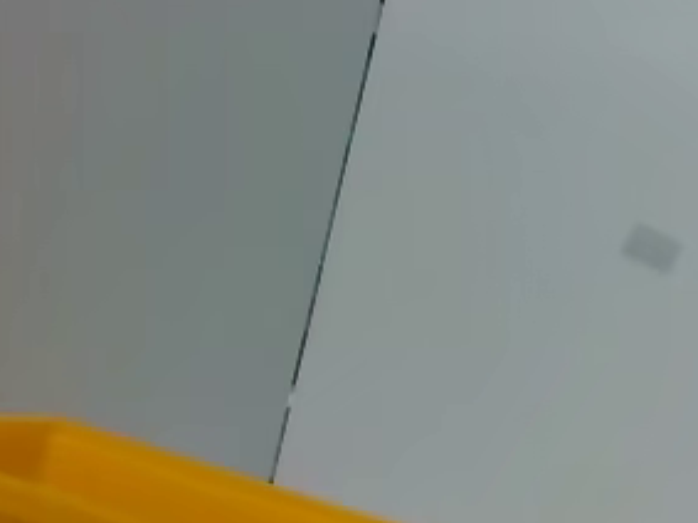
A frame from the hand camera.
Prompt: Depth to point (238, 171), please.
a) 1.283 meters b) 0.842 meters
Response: b

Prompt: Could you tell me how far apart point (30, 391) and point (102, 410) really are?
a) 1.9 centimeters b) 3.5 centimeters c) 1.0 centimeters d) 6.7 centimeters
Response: d

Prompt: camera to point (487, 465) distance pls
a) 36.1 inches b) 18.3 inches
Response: a

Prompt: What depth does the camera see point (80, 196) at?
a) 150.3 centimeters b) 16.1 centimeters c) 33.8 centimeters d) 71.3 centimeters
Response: d

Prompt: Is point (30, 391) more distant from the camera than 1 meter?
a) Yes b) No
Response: b

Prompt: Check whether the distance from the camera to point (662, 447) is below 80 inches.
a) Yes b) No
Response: a

